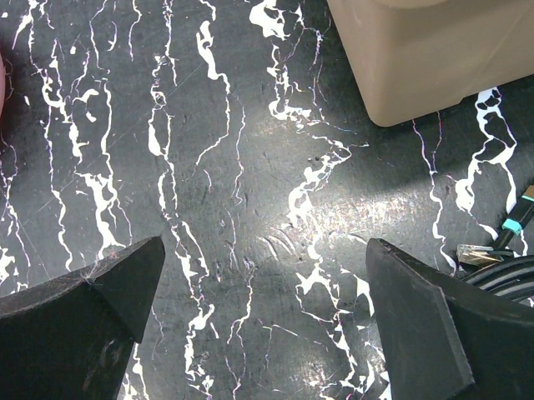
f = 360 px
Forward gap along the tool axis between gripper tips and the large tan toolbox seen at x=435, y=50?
About 6.3 centimeters, forward only.
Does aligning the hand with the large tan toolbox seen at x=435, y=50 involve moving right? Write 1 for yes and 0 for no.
1
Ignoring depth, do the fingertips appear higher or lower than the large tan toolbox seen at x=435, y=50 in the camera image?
In the camera image, the fingertips appear lower than the large tan toolbox seen at x=435, y=50.
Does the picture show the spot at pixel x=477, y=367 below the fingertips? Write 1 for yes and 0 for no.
1.
